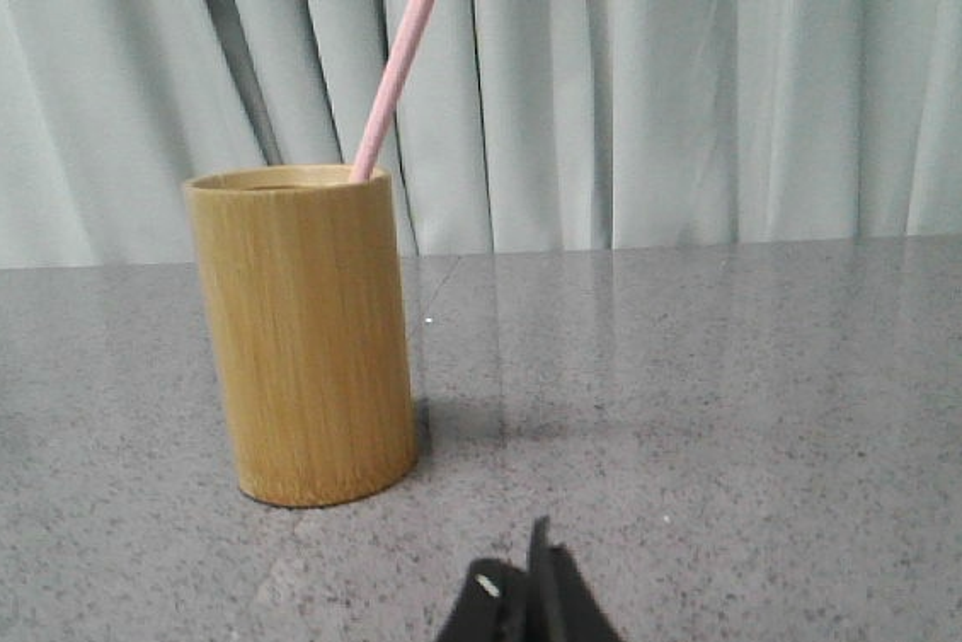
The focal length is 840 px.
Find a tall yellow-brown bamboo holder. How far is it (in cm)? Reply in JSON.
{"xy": [295, 242], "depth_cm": 31.0}
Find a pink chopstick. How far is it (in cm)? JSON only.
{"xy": [404, 41], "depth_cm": 30.4}
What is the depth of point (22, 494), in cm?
38.3
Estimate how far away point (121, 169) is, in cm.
76.5
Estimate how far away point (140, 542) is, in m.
0.34
